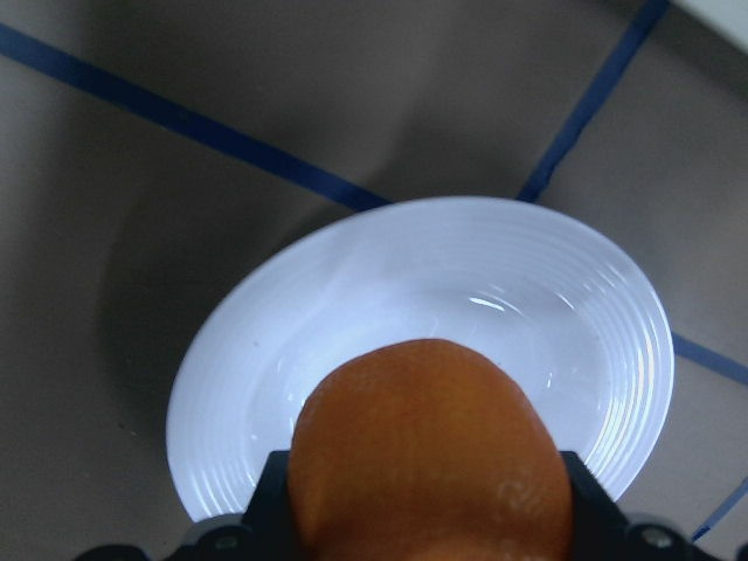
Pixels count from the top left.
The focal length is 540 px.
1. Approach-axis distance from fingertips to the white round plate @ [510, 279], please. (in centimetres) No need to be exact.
about 7 centimetres
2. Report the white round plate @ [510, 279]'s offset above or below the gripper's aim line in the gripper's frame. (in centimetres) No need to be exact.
5 centimetres up
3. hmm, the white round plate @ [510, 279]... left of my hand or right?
right
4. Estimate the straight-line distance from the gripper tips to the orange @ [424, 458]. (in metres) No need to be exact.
about 0.04 metres
